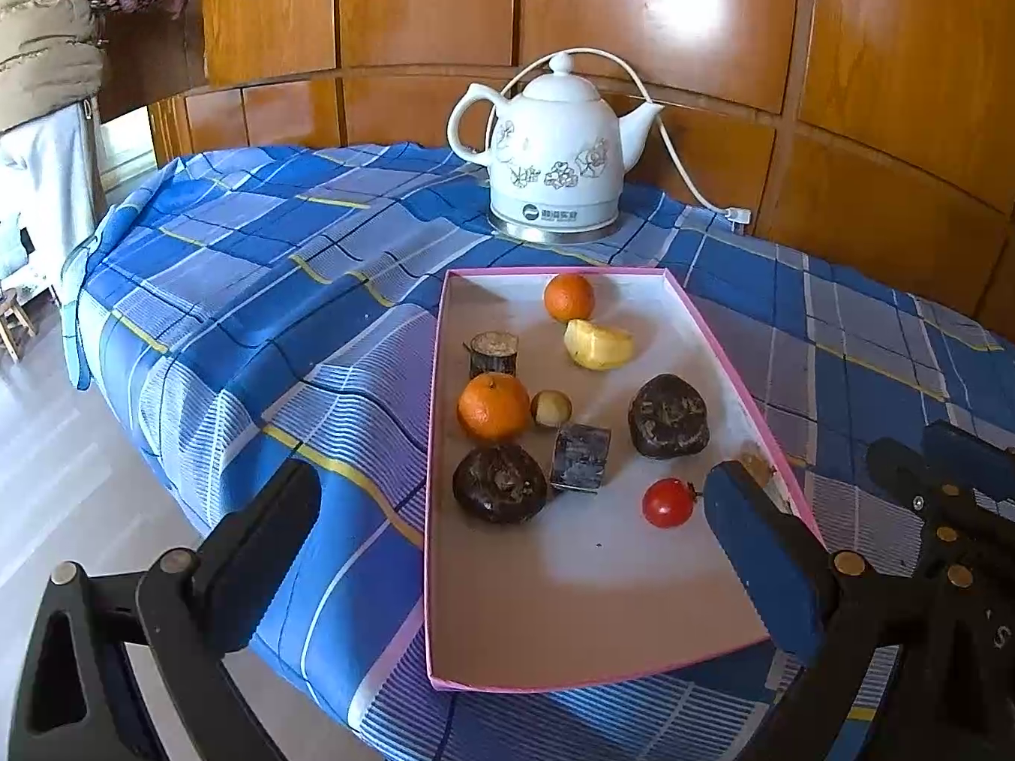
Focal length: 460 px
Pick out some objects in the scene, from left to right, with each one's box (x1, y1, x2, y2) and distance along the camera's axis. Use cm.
- white ceramic electric kettle: [447, 53, 662, 239], 42.8 cm
- dark brown round object: [452, 444, 548, 524], 21.2 cm
- dark brown round object: [466, 330, 518, 380], 28.9 cm
- small brown nut: [531, 390, 572, 429], 25.7 cm
- dark gray cube: [550, 423, 611, 493], 21.6 cm
- yellow fruit piece: [564, 319, 635, 371], 30.2 cm
- dark brown round object: [628, 374, 710, 459], 24.6 cm
- red cherry tomato: [641, 477, 698, 528], 20.3 cm

